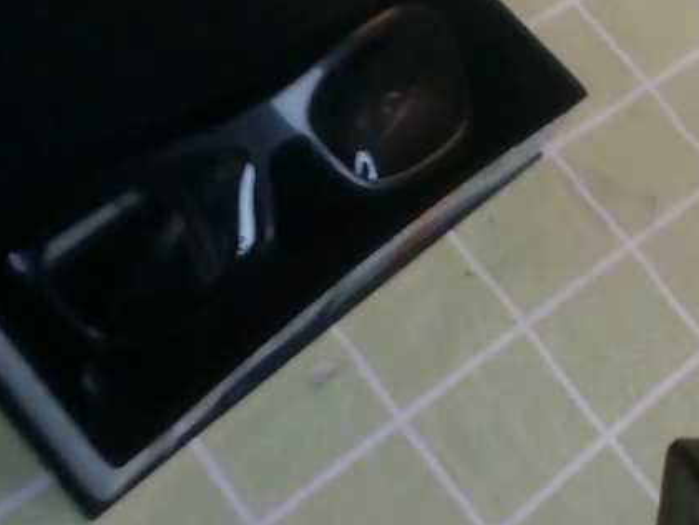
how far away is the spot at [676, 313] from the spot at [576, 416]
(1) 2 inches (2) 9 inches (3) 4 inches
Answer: 1
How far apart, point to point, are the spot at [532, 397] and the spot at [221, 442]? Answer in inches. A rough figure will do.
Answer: 4 inches
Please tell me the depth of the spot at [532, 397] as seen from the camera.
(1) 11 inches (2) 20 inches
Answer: 1
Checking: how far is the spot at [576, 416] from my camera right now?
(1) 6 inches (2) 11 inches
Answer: 2
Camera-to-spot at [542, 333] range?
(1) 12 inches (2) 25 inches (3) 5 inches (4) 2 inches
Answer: 1
